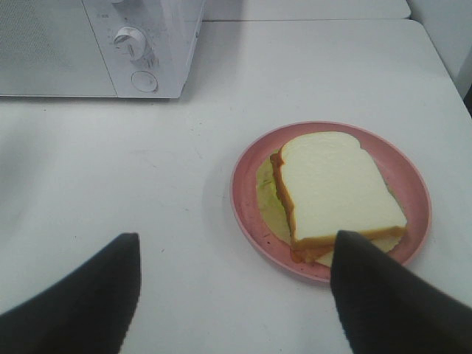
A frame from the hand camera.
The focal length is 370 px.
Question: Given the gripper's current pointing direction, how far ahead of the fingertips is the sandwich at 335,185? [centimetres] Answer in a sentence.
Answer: The along-axis distance from the fingertips to the sandwich at 335,185 works out to 23.9 cm.

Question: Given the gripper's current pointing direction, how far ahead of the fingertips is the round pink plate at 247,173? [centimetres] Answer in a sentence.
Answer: The forward distance from the fingertips along the approach axis to the round pink plate at 247,173 is 29.9 cm.

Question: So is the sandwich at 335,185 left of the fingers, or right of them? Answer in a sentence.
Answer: To grasp the sandwich at 335,185, the jaws have to slide right.

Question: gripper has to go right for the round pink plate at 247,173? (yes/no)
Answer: Yes.

